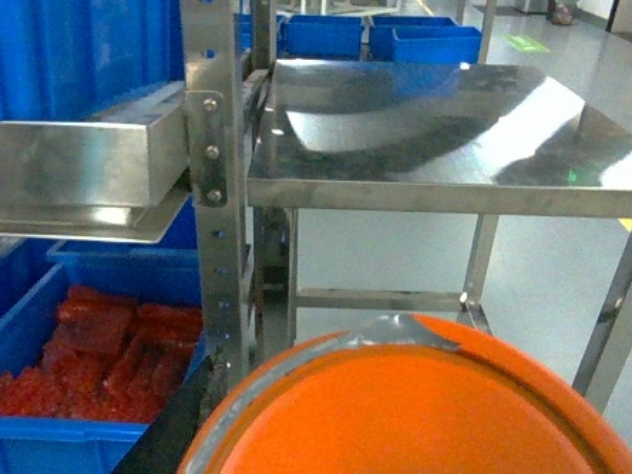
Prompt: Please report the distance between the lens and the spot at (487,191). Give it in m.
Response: 0.700 m.

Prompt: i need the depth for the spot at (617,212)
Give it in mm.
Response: 702 mm.

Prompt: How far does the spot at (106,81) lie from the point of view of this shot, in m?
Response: 0.576 m.

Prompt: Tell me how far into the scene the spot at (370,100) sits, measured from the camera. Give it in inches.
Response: 38.7 in.

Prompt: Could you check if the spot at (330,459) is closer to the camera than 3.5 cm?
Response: No.

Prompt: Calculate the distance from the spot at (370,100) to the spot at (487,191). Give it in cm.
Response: 35.2 cm.

